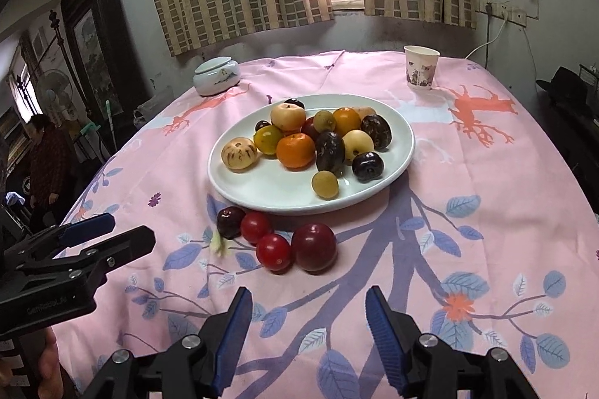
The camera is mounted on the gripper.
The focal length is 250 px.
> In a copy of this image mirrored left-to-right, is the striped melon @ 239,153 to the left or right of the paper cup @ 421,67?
right
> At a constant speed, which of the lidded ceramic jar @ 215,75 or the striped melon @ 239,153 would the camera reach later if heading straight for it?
the lidded ceramic jar
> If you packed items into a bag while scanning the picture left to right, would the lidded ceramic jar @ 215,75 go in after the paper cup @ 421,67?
no
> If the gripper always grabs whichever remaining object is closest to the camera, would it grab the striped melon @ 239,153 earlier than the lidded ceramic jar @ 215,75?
yes
